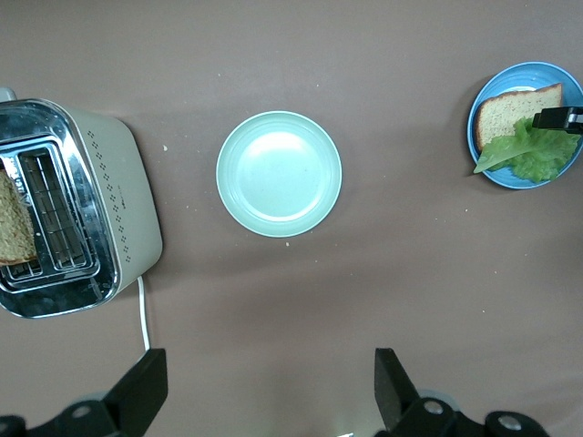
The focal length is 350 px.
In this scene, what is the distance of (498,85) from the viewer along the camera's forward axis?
56.9 centimetres

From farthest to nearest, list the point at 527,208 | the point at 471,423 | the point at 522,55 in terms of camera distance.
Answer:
the point at 527,208
the point at 522,55
the point at 471,423

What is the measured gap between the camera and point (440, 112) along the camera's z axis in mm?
577

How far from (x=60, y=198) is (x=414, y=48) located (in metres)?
0.551

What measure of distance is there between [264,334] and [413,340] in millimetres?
271

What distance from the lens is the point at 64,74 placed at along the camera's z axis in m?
0.542

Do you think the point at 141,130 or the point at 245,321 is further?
the point at 245,321

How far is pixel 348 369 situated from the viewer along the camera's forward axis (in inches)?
25.53

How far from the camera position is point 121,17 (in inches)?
20.93

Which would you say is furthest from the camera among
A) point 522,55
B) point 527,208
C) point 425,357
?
point 425,357

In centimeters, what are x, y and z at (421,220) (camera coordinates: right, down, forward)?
(21.8, -0.3, 60.7)

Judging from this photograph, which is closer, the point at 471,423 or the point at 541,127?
the point at 471,423

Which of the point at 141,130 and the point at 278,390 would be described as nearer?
the point at 141,130

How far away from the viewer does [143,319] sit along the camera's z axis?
0.609 meters

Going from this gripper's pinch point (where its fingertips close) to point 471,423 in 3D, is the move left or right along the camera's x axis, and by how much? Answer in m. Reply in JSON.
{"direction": "right", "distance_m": 0.063}

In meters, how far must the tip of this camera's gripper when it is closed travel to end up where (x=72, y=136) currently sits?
0.364

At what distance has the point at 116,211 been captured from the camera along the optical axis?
1.425ft

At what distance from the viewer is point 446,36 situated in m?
0.557

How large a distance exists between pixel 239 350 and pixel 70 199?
1.254 ft

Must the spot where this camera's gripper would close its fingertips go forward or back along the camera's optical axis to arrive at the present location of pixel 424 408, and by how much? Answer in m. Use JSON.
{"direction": "back", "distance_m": 0.061}

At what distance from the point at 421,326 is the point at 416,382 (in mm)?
114

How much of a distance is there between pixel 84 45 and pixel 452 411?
65.6 cm

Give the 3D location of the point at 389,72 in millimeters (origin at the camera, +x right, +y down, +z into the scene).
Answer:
(152, -241, 563)

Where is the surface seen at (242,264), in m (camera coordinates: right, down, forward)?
(-0.089, 0.072, 0.606)

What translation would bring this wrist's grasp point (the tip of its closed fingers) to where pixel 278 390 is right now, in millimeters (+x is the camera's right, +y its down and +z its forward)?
(-19, 248, 486)

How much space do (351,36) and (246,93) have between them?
0.187m

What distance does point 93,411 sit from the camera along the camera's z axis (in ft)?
0.339
